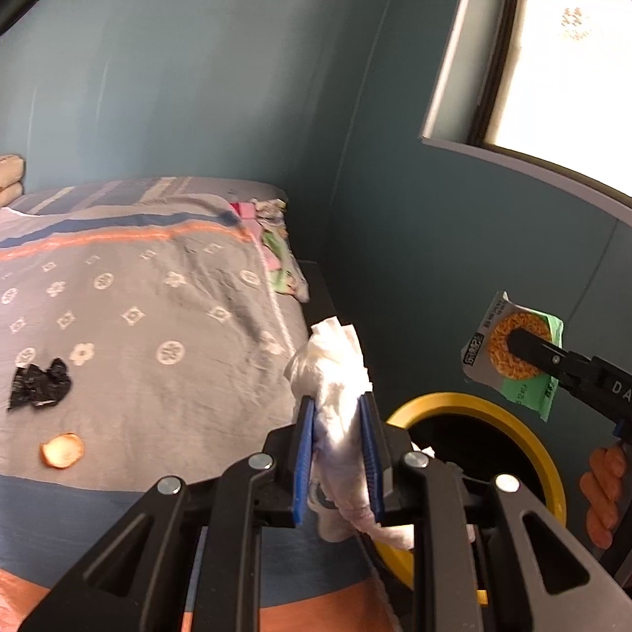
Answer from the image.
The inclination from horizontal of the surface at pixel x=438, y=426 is 70°.
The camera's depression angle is 36°.
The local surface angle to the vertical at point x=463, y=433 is 21°.
